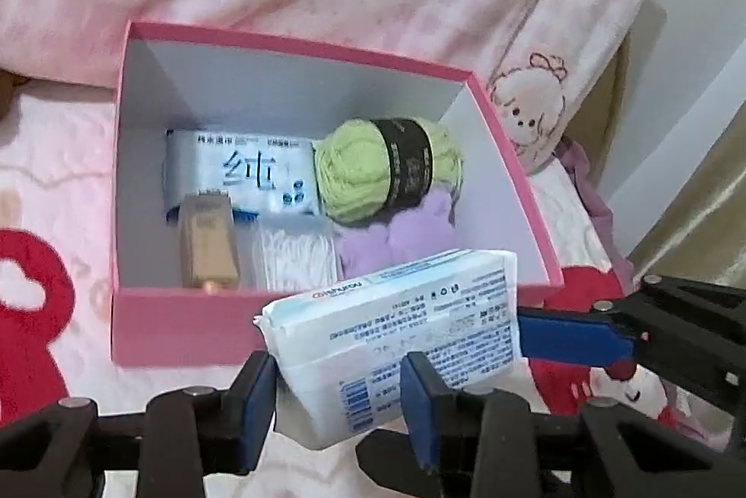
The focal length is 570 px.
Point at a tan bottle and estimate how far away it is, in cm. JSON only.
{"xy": [211, 250], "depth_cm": 36.4}
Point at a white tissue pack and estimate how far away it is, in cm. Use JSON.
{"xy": [398, 327], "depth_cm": 16.1}
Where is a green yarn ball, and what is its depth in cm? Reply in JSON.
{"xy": [383, 170], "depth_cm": 41.5}
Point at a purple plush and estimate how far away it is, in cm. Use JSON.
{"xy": [398, 243], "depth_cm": 41.9}
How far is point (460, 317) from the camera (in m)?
0.169
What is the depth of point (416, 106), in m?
0.476
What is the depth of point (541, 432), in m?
0.093
